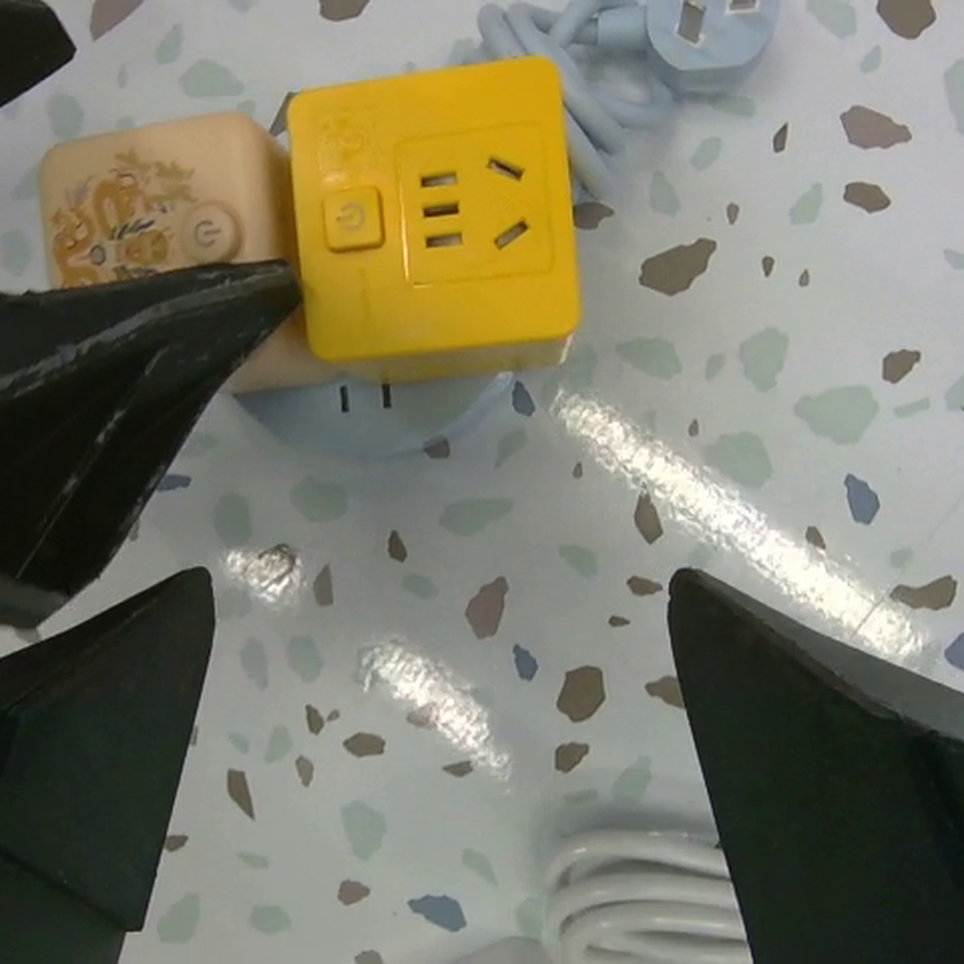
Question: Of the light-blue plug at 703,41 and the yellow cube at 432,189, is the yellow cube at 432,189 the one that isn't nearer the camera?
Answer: no

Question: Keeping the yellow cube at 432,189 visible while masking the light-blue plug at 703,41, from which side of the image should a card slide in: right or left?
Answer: right

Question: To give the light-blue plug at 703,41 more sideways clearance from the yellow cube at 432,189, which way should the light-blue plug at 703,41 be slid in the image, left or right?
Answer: right

